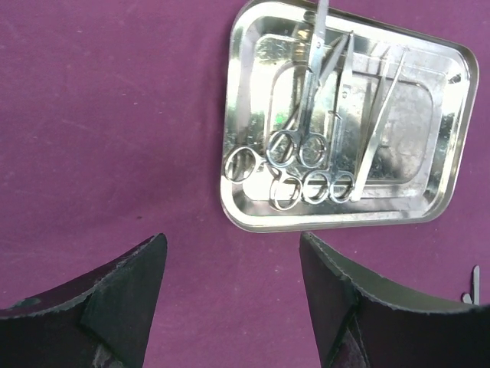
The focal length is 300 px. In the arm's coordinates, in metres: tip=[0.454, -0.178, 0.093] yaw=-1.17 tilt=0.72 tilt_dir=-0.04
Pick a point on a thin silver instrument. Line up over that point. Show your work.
Thin silver instrument: pixel (375, 130)
Going straight down, the gripper lands at: (202, 201)
Offset right in the picture ≈ 0.153 m
Offset up in the picture ≈ 0.050 m
Picture right, in the arm's axes = (cos(yaw), sin(yaw)) = (cos(-1.17), sin(-1.17)) = (0.390, -0.921)
Picture up, in the arm's axes = (-sin(yaw), cos(yaw)) = (0.921, 0.390)
Move = offset right * picture right + offset up * picture up = 0.153 * (0.390, -0.921) + 0.050 * (0.921, 0.390) = (0.106, -0.121) m
Target = tip + move = (0.454, -0.178) + (0.106, -0.121) = (0.560, -0.299) m
Distance to move = sqrt(0.106^2 + (-0.121)^2) = 0.161 m
Lined up before the move (within 0.02 m)? 0.161 >= 0.02, so no
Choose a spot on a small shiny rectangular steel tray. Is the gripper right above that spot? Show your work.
Small shiny rectangular steel tray: pixel (409, 188)
Going straight down, the gripper lands at: (202, 201)
Offset right in the picture ≈ 0.203 m
Offset up in the picture ≈ -0.005 m, ignoring height (the point only appears above the landing spot because of the viewpoint)
Picture right, in the arm's axes = (cos(yaw), sin(yaw)) = (cos(-1.17), sin(-1.17)) = (0.390, -0.921)
Picture up, in the arm's axes = (-sin(yaw), cos(yaw)) = (0.921, 0.390)
Move = offset right * picture right + offset up * picture up = 0.203 * (0.390, -0.921) + (-0.005) * (0.921, 0.390) = (0.075, -0.189) m
Target = tip + move = (0.454, -0.178) + (0.075, -0.189) = (0.529, -0.367) m
Distance to move = sqrt(0.075^2 + (-0.189)^2) = 0.203 m
Lined up (within 0.02 m)? 0.203 >= 0.02, so no
